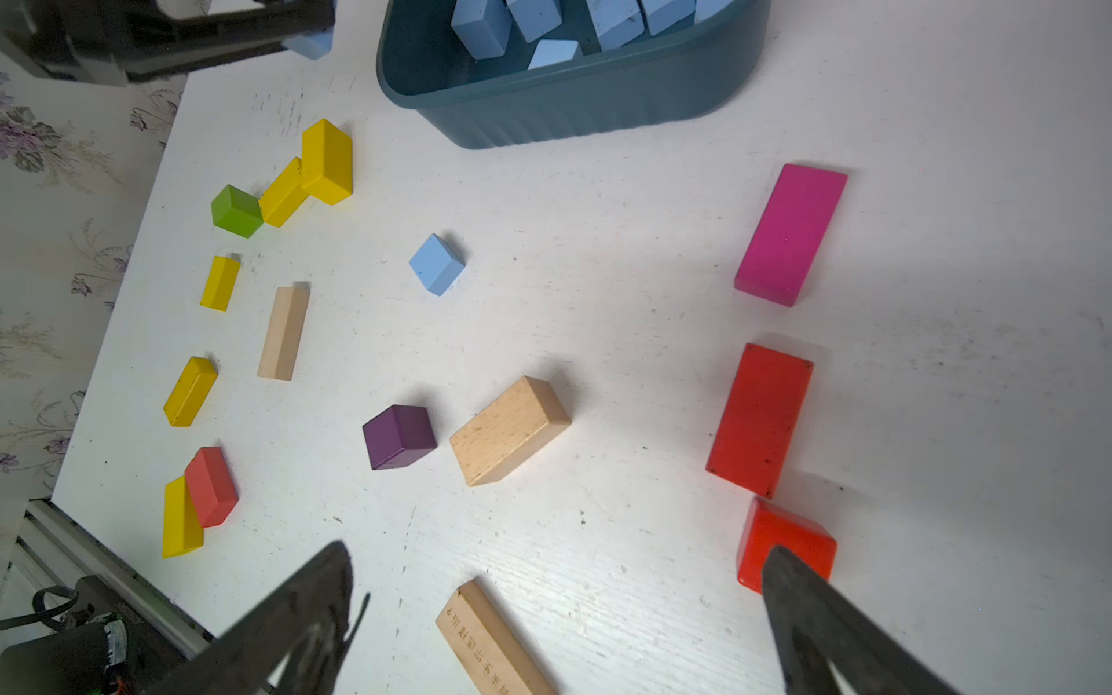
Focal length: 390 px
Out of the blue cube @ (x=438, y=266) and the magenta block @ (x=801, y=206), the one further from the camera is the blue cube.
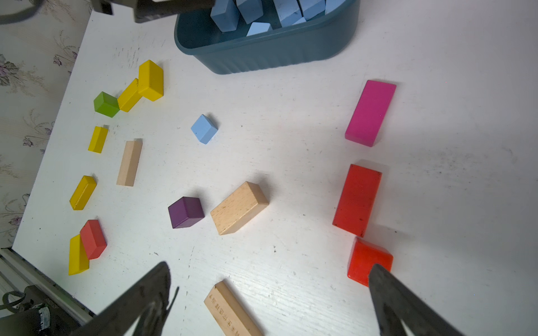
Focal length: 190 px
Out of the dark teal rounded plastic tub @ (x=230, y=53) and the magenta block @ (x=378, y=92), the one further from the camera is the dark teal rounded plastic tub.
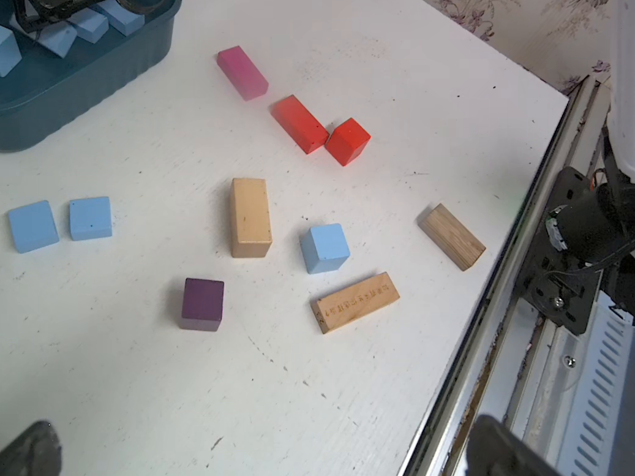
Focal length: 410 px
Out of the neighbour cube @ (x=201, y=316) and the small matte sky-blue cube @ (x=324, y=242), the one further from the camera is the small matte sky-blue cube.
